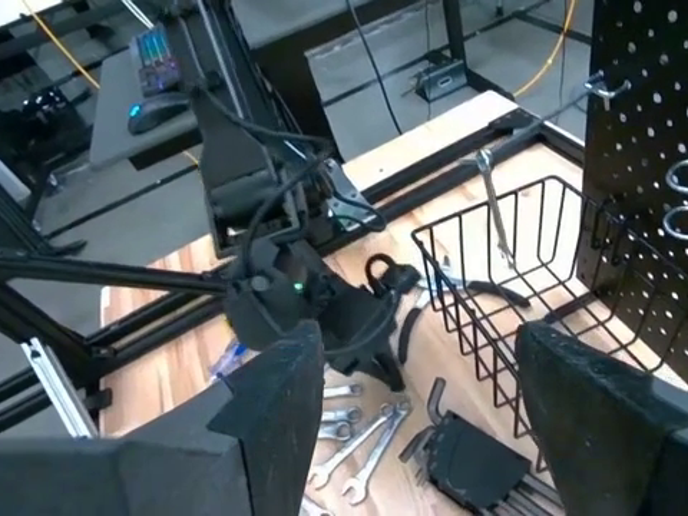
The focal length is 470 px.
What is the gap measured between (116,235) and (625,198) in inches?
97.63

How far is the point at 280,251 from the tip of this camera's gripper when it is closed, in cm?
30.1

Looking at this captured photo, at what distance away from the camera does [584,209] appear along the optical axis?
0.41 metres

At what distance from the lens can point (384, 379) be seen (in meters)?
0.49

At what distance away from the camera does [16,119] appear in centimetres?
309.4

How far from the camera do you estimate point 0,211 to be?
2354 mm

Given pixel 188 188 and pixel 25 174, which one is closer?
pixel 188 188

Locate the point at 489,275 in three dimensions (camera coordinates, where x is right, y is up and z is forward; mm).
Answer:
(176, -22, 547)

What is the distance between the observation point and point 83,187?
9.631 feet

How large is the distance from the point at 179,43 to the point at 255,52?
1.573ft

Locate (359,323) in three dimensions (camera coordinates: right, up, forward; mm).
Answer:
(14, -58, 414)

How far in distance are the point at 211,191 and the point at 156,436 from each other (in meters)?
0.37

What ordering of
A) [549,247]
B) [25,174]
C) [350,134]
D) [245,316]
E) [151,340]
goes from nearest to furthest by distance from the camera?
1. [245,316]
2. [549,247]
3. [151,340]
4. [350,134]
5. [25,174]

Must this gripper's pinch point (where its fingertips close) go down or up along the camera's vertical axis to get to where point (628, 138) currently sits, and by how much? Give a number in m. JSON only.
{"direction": "up", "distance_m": 0.107}

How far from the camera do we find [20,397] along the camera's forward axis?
675mm

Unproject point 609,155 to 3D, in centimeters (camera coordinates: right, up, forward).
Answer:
(21.1, 8.1, 35.1)

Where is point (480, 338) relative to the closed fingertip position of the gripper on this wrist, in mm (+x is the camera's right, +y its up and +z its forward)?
(134, -71, 398)

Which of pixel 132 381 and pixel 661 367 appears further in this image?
pixel 132 381

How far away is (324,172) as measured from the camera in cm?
61.1

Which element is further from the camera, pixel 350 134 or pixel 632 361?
pixel 350 134

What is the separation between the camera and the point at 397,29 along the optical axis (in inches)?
127.40

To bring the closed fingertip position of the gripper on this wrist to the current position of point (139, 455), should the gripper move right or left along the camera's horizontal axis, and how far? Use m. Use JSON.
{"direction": "left", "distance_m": 0.036}

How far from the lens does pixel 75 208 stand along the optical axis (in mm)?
2769

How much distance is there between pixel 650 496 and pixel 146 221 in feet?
8.51

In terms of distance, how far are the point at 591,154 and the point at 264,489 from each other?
1.288 ft

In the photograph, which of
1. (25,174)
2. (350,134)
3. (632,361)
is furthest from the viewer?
(25,174)

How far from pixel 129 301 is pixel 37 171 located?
9.556 ft
